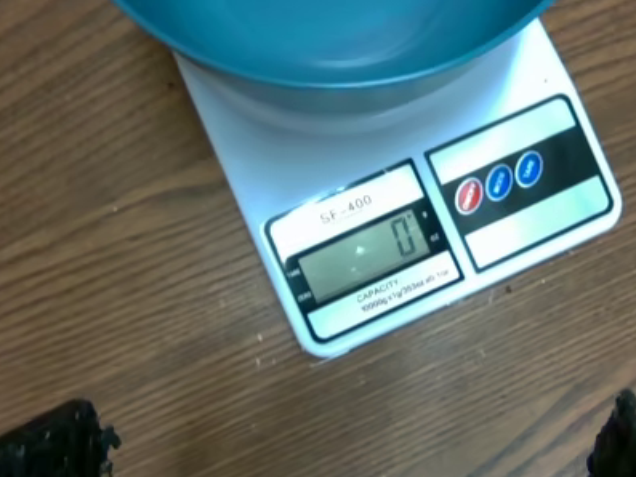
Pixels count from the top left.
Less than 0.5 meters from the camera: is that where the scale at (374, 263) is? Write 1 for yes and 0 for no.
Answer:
1
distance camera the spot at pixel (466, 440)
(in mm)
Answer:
about 219 millimeters
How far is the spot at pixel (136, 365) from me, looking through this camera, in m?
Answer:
about 0.230 meters
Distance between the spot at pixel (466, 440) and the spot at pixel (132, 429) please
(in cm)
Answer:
about 14.4 centimeters
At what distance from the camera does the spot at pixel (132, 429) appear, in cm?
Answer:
about 22.7 centimeters
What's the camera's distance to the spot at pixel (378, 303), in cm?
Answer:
about 21.3 centimeters
